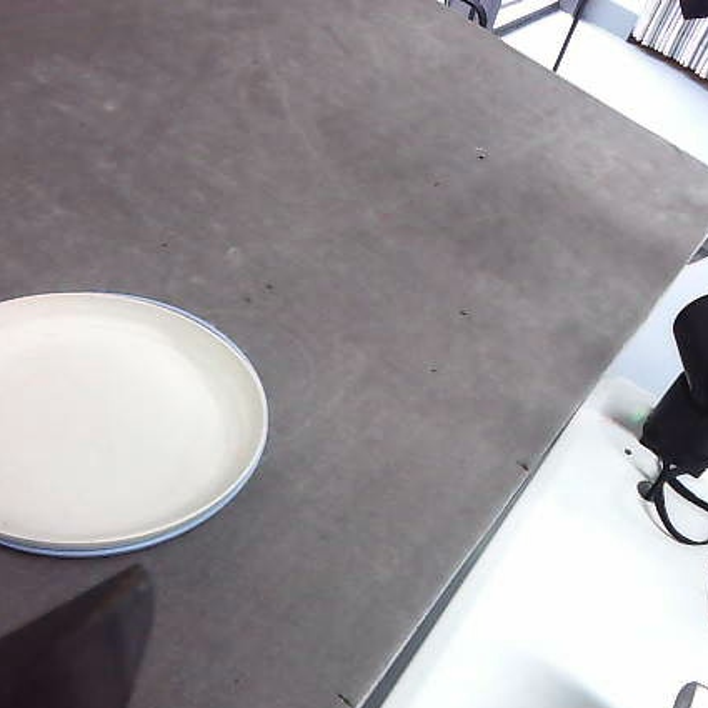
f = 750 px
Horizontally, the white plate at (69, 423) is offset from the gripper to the left.
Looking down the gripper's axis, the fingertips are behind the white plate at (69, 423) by 335 mm.
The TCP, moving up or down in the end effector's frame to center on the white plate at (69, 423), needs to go 109 mm down.
